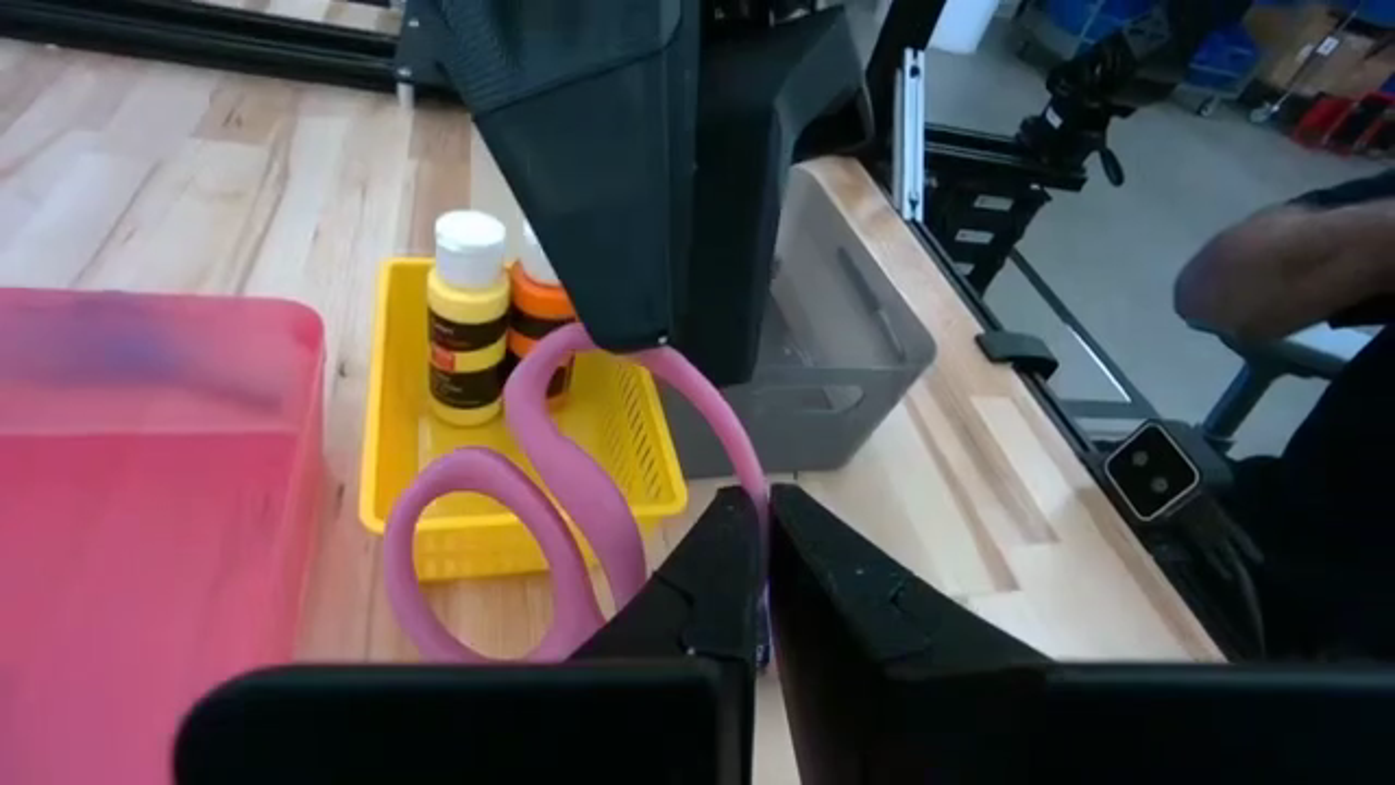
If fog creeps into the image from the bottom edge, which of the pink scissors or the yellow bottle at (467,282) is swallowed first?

The pink scissors.

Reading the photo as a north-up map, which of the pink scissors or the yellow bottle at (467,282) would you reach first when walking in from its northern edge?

The yellow bottle.

